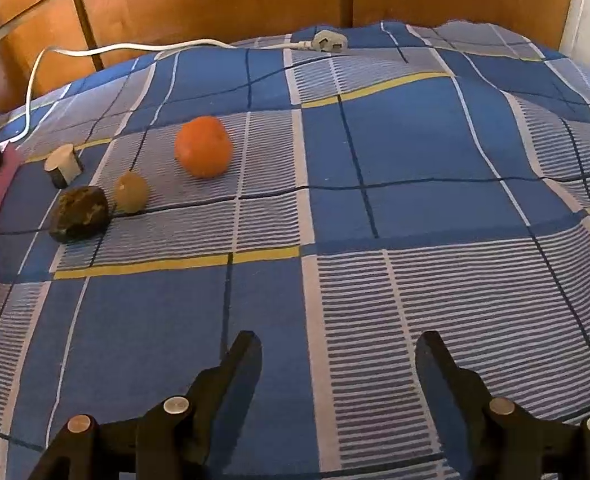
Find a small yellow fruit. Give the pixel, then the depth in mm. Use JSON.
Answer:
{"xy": [130, 191], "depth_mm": 204}

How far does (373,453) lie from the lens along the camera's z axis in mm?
107

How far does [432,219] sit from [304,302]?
0.09 m

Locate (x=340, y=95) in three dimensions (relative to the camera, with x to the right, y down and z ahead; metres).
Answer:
(0.036, -0.121, 0.271)

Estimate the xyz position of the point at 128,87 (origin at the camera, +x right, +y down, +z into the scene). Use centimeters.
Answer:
(-20.6, -18.1, 35.6)

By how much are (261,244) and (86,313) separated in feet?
0.35

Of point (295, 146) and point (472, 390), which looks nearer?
point (472, 390)

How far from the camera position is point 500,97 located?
0.706ft

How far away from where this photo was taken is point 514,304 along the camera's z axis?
139 mm

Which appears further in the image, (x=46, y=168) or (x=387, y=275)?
(x=46, y=168)

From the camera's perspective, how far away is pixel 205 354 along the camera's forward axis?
14.4cm

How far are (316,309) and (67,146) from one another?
25.8 cm

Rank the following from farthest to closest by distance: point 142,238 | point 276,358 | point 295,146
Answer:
point 295,146 > point 142,238 > point 276,358

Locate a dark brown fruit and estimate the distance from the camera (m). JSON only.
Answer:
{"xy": [79, 214], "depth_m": 0.191}

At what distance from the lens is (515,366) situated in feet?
0.39

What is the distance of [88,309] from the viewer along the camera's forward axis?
0.17 meters

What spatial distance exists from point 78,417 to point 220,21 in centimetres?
49.1

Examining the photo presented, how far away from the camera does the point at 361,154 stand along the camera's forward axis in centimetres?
22.5

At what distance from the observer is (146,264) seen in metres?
0.18
